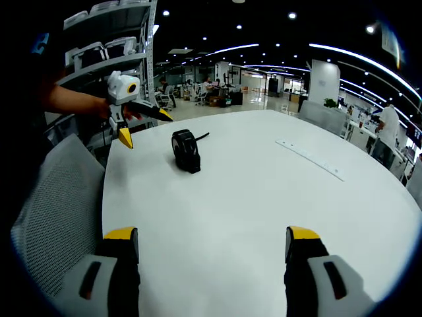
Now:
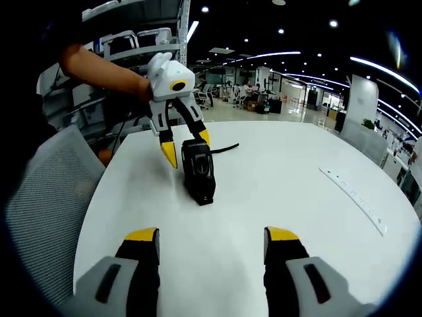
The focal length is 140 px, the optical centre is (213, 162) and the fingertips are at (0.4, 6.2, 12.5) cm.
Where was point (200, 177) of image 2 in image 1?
[190, 154]
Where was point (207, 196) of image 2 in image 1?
[196, 166]
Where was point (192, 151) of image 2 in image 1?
[182, 137]
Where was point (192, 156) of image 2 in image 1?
[183, 140]
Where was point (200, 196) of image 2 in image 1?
[191, 166]
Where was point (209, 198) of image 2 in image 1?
[197, 167]
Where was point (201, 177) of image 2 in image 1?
[190, 154]
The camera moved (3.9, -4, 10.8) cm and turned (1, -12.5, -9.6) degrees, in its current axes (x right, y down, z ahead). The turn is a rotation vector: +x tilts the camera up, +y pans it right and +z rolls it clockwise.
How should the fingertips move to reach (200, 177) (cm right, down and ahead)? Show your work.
Same point in image 1: (190, 154)
Lens distortion: small
Corrected for the turn = (190, 154) rotated by (-1, 12.5, 9.6) degrees = (222, 155)
Shift in x = 222 − 200 = 22 px
Pixels from centre = 222 − 213 = 9 px
Depth = (focal length × move right − pixels from centre × move ahead) / shift = (140 × 3.9 − 9 × 10.8) / 22 = (546 − 97.2) / 22 = 448.8 / 22 = 20.4 cm
Right of the camera = (x − centre x) × depth / focal length = (200 − 213) × 20.4 / 140 = -1.9 cm
Down from the camera = (y − centre y) × depth / focal length = (177 − 162) × 20.4 / 140 = 2.2 cm
From the fingertips = (right, down, depth) − fingertips = (-1.9, 2.2, 20.4) − (0.4, 6.2, 12.5) = (-2.3, -4.0, 7.9) cm
Would closing now pinch that exact spot? no
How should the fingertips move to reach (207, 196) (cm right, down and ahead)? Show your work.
Same point in image 1: (196, 166)
Lens distortion: small
Corrected for the turn = (196, 166) rotated by (-1, 12.5, 9.6) degrees = (226, 168)
Shift in y = 168 − 196 = -28 px
Pixels from centre = 168 − 162 = 6 px
Depth = (focal length × move down − pixels from centre × move ahead) / shift = (140 × (-4) − 6 × 10.8) / (-28) = (-560 − 64.8) / (-28) = -624.8 / (-28) = 22.3 cm
Right of the camera ≈ -1.0 cm
Down from the camera ≈ 5.6 cm
From the fingertips = (right, down, depth) − fingertips = (-1.0, 5.6, 22.3) − (0.4, 6.2, 12.5) = (-1.4, -0.6, 9.8) cm
Would closing now pinch that exact spot? no
